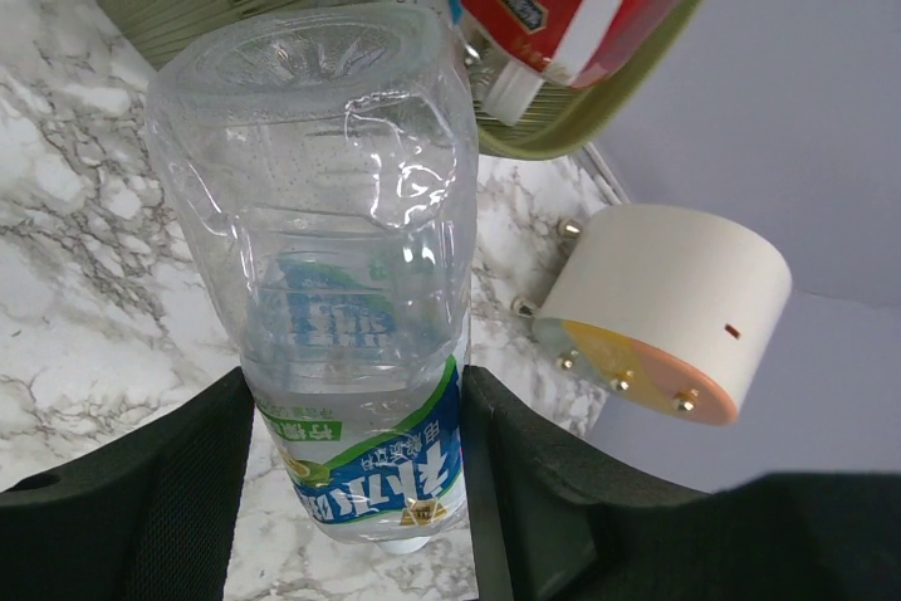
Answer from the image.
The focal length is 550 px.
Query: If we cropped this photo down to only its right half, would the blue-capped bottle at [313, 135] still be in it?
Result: No
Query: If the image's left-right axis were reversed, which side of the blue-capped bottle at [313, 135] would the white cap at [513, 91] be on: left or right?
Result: Left
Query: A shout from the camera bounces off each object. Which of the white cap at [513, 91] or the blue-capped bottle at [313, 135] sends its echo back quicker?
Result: The blue-capped bottle
